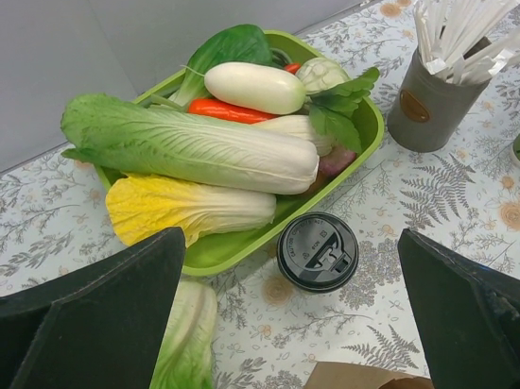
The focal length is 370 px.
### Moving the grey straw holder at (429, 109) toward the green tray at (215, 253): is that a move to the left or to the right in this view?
left

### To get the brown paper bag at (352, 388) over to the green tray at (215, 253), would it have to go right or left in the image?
left

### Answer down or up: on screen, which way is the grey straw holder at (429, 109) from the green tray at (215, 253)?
up

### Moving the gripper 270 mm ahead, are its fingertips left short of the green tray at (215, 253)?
No.

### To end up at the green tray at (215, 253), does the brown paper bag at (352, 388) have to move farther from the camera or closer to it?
farther

